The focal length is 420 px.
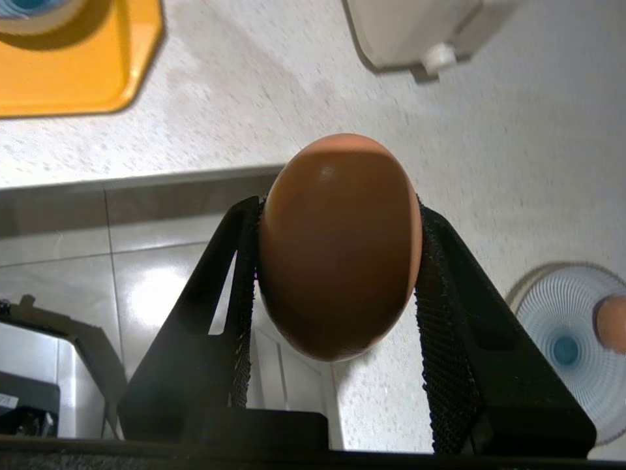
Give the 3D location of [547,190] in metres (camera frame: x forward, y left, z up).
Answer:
(0.449, -0.245, 0.046)

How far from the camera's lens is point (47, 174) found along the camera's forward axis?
1.056 feet

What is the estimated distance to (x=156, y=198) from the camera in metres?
1.148

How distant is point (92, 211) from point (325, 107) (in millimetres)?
943

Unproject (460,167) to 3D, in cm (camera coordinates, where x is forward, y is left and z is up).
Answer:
(42.4, -14.5, 6.7)

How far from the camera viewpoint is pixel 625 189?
477 mm

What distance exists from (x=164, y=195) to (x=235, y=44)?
85.1 centimetres

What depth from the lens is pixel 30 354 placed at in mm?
875

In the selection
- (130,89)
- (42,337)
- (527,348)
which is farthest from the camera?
(42,337)

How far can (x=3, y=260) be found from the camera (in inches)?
41.54

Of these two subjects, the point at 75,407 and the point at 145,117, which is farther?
the point at 75,407

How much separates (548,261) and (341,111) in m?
0.263

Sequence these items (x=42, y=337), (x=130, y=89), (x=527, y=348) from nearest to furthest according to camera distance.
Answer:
1. (x=527, y=348)
2. (x=130, y=89)
3. (x=42, y=337)

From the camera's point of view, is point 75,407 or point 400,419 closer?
point 400,419

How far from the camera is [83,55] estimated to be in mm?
337

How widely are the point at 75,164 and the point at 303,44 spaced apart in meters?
0.228

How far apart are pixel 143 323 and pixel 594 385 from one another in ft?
3.353

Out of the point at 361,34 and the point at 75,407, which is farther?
the point at 75,407

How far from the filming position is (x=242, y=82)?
0.373 metres

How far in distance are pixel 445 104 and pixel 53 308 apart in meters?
1.095

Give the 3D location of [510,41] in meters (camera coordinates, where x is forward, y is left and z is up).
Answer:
(0.457, -0.211, 0.207)

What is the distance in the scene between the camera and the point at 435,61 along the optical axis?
1.280ft

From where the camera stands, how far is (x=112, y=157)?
0.337 meters
